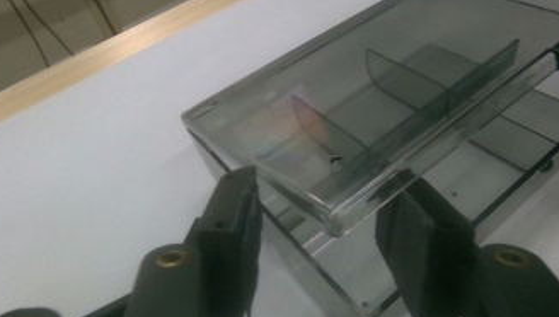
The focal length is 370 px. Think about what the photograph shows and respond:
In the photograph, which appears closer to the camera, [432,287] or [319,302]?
[432,287]

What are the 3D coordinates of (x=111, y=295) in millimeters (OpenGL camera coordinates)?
(-80, -66, -174)

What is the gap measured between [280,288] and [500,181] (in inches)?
4.66

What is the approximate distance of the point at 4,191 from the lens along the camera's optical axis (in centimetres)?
23.6

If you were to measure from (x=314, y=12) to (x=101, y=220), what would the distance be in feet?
0.778

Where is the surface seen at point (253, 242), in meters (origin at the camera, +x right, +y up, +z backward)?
(-0.006, -0.020, -0.088)

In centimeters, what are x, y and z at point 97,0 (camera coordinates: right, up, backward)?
(-60.7, 52.7, -125.6)

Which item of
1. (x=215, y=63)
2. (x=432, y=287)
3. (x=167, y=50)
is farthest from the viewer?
(x=167, y=50)

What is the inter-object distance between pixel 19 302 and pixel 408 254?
0.192 meters

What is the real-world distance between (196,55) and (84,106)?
0.316 feet

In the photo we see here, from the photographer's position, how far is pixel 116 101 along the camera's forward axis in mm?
284

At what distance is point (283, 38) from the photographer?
30.5 centimetres

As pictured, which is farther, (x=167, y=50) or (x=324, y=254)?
(x=167, y=50)

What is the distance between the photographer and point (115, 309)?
67mm

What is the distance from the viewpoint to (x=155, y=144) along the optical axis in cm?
24.3

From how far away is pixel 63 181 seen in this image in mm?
234

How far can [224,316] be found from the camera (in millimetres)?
76

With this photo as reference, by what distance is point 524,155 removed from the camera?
7.30 inches

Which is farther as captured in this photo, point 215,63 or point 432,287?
point 215,63

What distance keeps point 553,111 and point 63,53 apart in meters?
1.399

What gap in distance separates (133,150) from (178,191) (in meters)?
0.054

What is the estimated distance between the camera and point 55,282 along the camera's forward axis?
0.605 ft

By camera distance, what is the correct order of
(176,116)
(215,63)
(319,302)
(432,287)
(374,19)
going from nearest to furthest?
(432,287) → (319,302) → (374,19) → (176,116) → (215,63)
